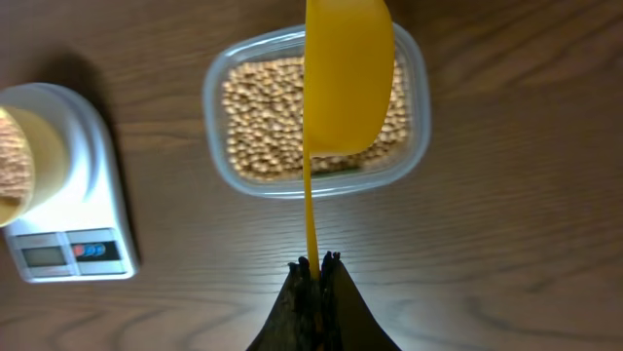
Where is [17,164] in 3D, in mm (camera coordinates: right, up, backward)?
(-292, 10, -313)

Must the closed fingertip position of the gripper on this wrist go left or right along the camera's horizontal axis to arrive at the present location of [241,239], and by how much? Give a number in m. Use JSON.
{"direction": "left", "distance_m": 0.069}

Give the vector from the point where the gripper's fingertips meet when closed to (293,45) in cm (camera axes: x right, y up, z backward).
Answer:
(-1.1, 12.8, -13.4)

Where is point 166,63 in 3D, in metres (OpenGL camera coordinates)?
(-0.145, 0.112, -0.321)

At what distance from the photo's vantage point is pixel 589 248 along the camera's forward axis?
0.863 ft

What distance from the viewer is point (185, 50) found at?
1.035 feet

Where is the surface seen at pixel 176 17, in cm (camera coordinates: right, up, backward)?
(-13.2, 15.6, -31.3)

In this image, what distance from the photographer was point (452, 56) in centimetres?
26.7

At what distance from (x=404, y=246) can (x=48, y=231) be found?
388 millimetres

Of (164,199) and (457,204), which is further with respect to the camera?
(164,199)

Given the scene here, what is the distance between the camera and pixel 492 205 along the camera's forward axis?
275 millimetres

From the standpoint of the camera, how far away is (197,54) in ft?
1.028

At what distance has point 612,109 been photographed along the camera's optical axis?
0.248m

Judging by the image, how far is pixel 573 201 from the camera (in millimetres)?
261

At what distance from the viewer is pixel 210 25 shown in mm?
307

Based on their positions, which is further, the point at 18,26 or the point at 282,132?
the point at 18,26

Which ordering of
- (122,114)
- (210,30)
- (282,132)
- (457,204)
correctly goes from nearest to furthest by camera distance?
(282,132) → (457,204) → (210,30) → (122,114)

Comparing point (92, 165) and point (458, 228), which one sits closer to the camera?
point (458, 228)

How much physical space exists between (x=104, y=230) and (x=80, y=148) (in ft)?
0.296

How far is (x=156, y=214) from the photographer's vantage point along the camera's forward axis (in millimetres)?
347

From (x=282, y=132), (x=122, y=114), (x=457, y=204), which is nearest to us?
(x=282, y=132)

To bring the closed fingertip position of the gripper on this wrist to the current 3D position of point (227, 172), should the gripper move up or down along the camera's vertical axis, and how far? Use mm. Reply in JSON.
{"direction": "up", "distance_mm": 36}

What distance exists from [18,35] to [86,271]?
27.7 centimetres

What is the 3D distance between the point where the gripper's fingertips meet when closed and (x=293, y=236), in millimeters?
224

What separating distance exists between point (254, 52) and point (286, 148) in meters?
0.076

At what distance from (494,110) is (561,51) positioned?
6.5cm

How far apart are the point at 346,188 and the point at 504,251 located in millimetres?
163
